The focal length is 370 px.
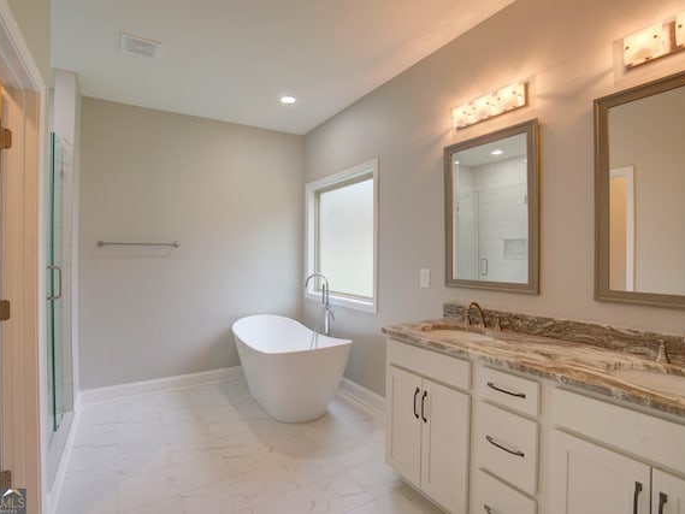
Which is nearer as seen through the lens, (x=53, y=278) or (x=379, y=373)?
(x=53, y=278)

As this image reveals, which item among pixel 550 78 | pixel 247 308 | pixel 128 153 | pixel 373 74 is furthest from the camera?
pixel 247 308

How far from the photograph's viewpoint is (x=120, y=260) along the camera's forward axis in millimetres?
3387

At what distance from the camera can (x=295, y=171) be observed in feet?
14.1

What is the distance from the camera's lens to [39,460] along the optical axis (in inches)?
63.3

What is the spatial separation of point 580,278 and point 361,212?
2102 millimetres

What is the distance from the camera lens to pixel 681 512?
1.06m

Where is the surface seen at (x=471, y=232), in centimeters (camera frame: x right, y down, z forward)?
(82, -15, 236)

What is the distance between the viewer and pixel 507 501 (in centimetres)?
151

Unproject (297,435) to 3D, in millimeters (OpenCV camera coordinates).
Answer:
(-332, 1321, 2724)

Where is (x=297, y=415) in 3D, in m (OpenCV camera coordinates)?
(-0.35, 1.24, 2.87)

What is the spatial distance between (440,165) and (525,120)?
626 millimetres

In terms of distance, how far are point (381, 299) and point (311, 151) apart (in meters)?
2.00

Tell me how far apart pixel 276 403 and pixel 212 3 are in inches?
107

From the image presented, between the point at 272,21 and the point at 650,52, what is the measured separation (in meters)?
1.92

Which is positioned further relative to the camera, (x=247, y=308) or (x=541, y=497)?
(x=247, y=308)

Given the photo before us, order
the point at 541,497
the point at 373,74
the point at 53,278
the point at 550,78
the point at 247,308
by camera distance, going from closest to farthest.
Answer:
the point at 541,497 < the point at 550,78 < the point at 53,278 < the point at 373,74 < the point at 247,308

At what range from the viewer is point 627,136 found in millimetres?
1649

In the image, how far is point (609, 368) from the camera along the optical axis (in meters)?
1.44

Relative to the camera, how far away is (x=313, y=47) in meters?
2.52

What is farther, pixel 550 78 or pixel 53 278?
pixel 53 278

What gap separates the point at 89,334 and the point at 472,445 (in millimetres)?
3265

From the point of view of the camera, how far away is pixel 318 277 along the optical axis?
13.8 feet
